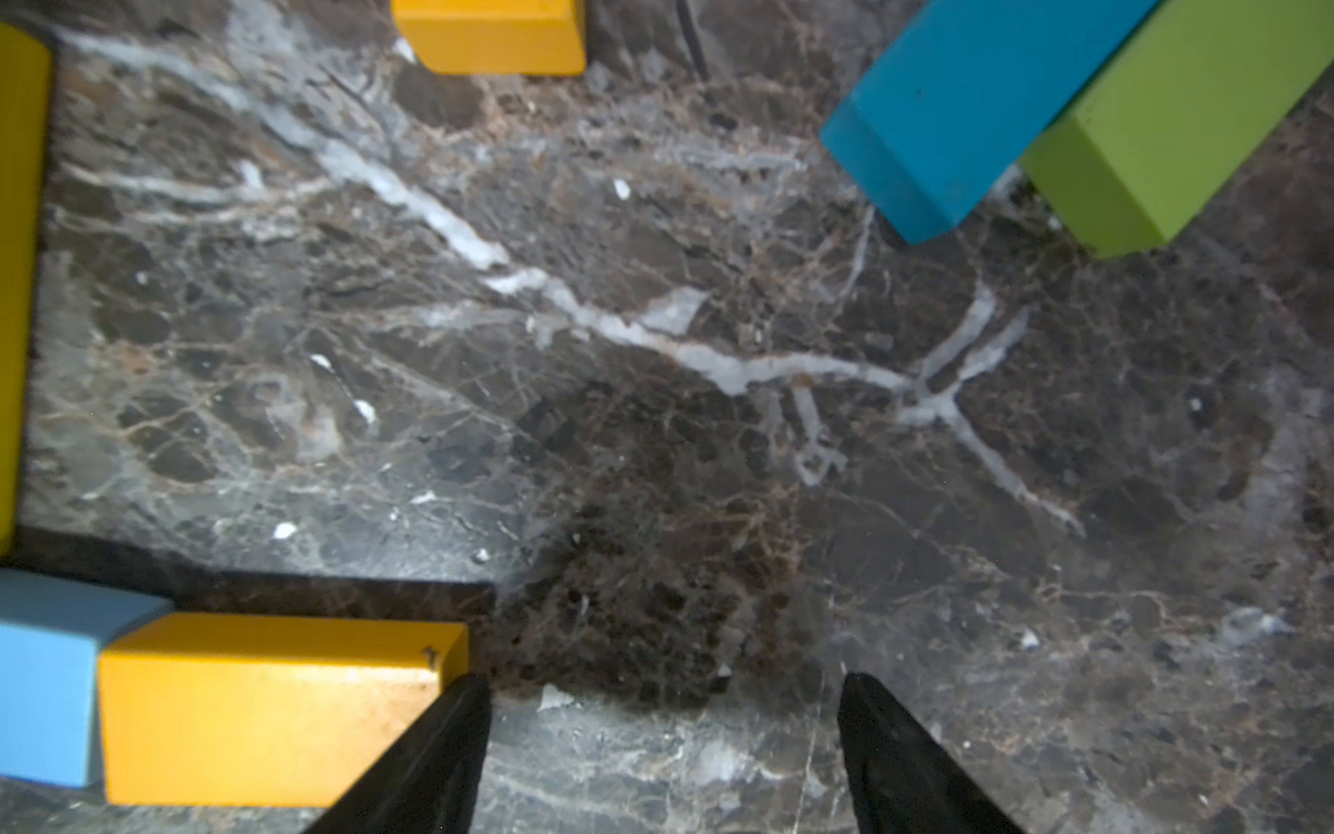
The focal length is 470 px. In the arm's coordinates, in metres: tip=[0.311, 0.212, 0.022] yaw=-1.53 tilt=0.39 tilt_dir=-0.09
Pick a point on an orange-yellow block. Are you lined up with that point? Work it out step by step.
Orange-yellow block: pixel (266, 707)
Spot straight below the gripper: (660, 665)
Offset right in the picture ≈ -0.073 m
Offset up in the picture ≈ 0.004 m
Picture right, in the arm's axes = (cos(yaw), sin(yaw)) = (cos(-1.53), sin(-1.53)) = (0.041, -0.999)
Picture up, in the arm's axes = (-sin(yaw), cos(yaw)) = (0.999, 0.041)
Move = offset right × picture right + offset up × picture up = -0.073 × (0.041, -0.999) + 0.004 × (0.999, 0.041) = (0.001, 0.073) m
Goal = tip + move = (0.311, 0.212) + (0.001, 0.073) = (0.312, 0.285) m
Length of the move = √(0.001² + 0.073²) = 0.073 m
Lined up (within 0.02 m)? 0.073 ≥ 0.02, so no
